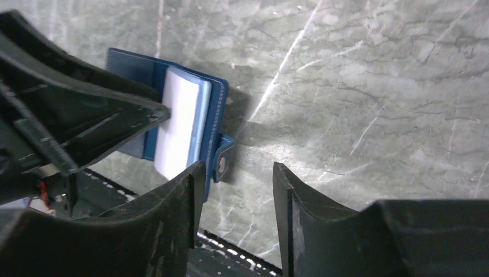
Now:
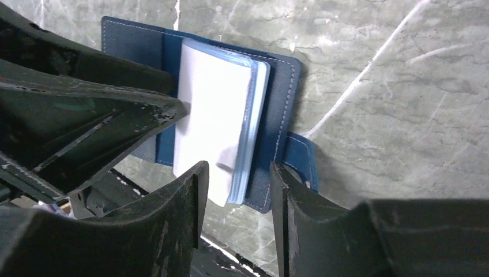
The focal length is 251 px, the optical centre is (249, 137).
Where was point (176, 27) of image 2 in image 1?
[157, 57]
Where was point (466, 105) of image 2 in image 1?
[329, 93]
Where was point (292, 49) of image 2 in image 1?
[233, 67]
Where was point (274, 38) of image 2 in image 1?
[222, 61]
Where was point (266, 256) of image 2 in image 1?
[227, 226]
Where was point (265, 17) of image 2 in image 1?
[215, 48]
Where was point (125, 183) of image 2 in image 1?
[110, 187]
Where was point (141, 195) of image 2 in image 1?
[125, 194]
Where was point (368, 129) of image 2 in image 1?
[282, 114]
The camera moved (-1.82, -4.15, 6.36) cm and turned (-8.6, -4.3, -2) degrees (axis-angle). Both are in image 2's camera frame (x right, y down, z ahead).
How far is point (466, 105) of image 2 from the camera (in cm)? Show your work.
Same point in image 1: (329, 93)
Lens distortion: small
With the camera's turn undone = (329, 93) rotated by (8.6, 4.3, 2) degrees = (356, 54)
Parallax in x = 356 - 466 = -110 px
Pixels from centre = 356 - 249 = 107 px
Depth = (focal length * move right - pixels from centre * move ahead) / parallax = (251 * (-1.82) - 107 * 6.36) / (-110) = (-456.82 - 680.52) / (-110) = -1137.34 / (-110) = 10.3 cm
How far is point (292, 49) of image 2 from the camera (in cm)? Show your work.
Same point in image 1: (233, 67)
Lens distortion: small
With the camera's turn undone = (233, 67) rotated by (8.6, 4.3, 2) degrees = (255, 24)
Parallax in x = 255 - 292 = -37 px
Pixels from centre = 255 - 249 = 6 px
Depth = (focal length * move right - pixels from centre * move ahead) / parallax = (251 * (-1.82) - 6 * 6.36) / (-37) = (-456.82 - 38.16) / (-37) = -494.98 / (-37) = 13.4 cm
